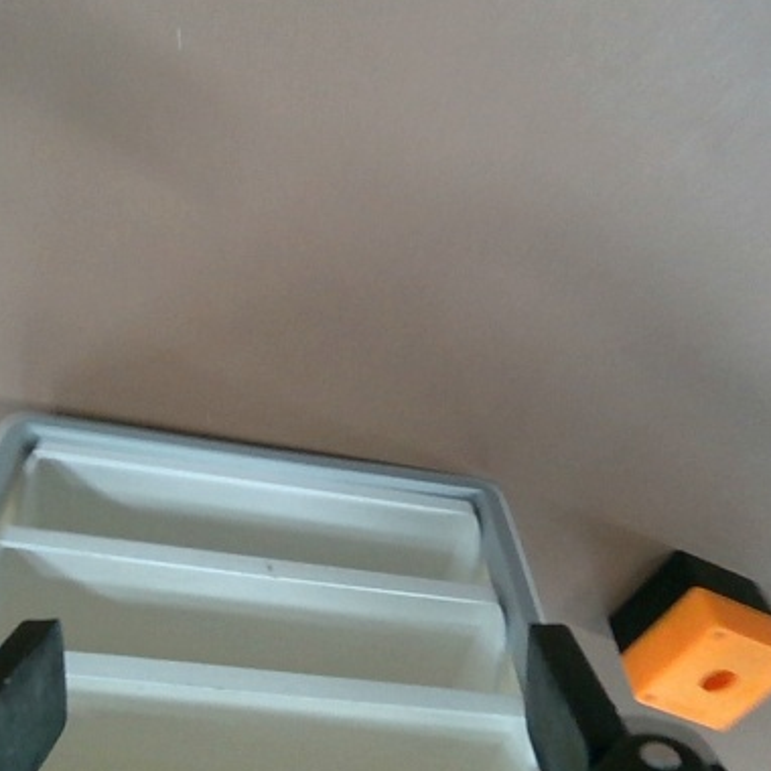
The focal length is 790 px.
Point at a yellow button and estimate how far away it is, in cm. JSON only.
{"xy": [715, 656], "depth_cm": 46.3}
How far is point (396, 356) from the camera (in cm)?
42.7
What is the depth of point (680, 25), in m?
0.340
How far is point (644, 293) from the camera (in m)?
0.408
